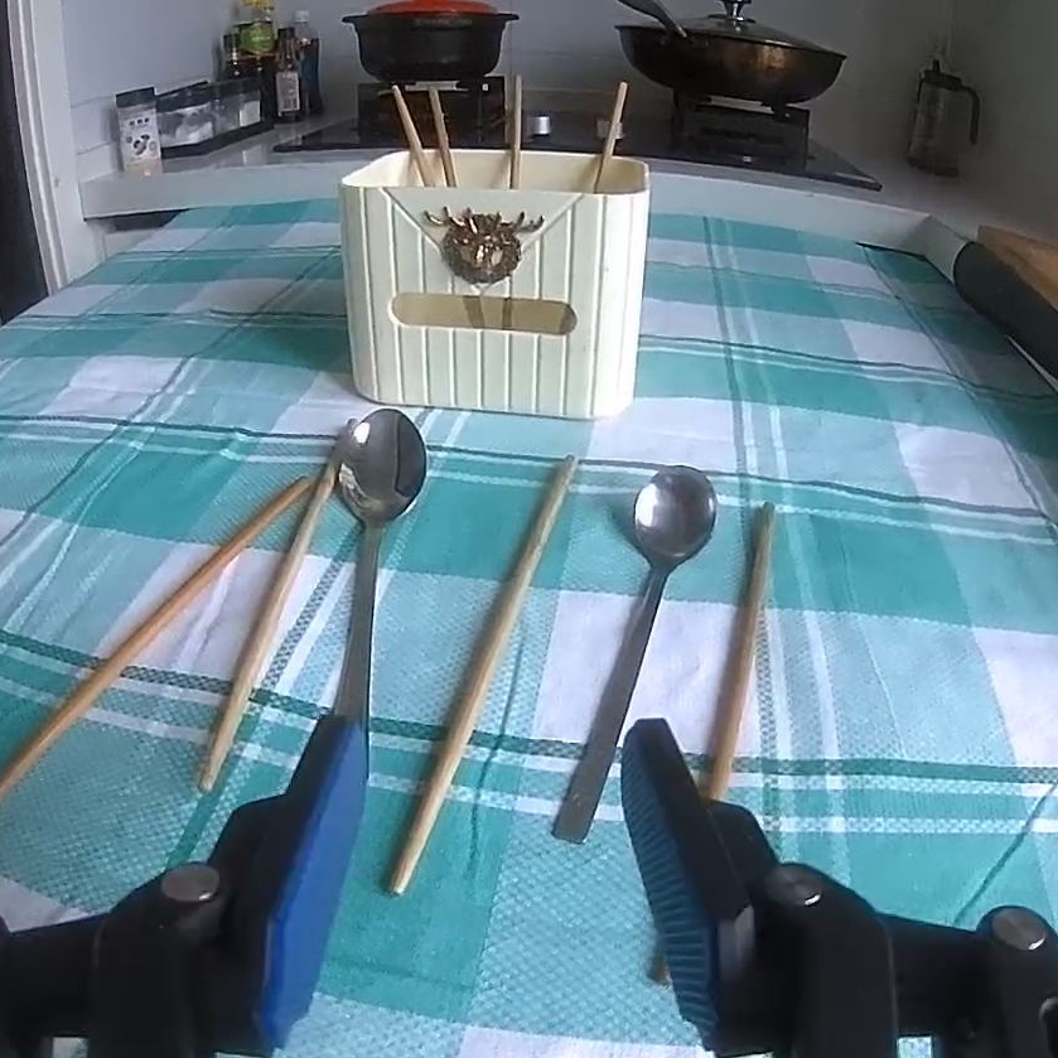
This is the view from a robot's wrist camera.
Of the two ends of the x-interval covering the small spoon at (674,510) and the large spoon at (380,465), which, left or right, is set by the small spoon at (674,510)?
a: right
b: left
a

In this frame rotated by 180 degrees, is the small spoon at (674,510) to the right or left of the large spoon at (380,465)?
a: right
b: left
b

